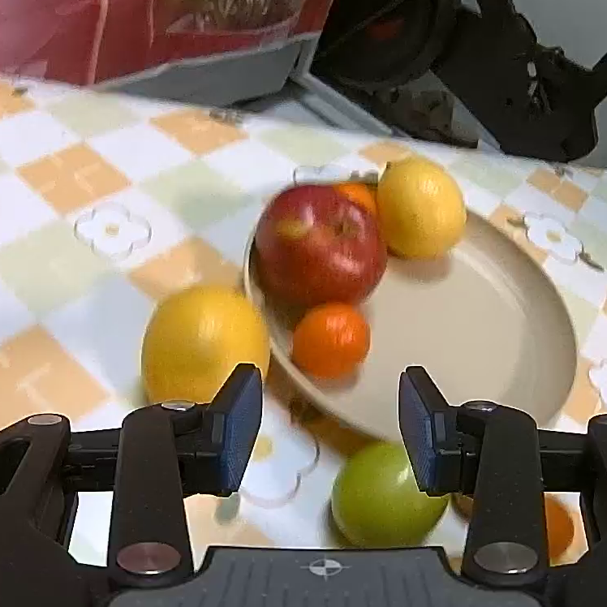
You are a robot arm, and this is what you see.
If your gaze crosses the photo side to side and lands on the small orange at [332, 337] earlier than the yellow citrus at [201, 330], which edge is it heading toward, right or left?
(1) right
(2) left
(2) left
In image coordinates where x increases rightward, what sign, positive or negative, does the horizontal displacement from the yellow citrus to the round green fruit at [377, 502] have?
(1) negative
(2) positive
(2) positive
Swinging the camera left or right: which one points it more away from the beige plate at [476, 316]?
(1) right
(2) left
(2) left
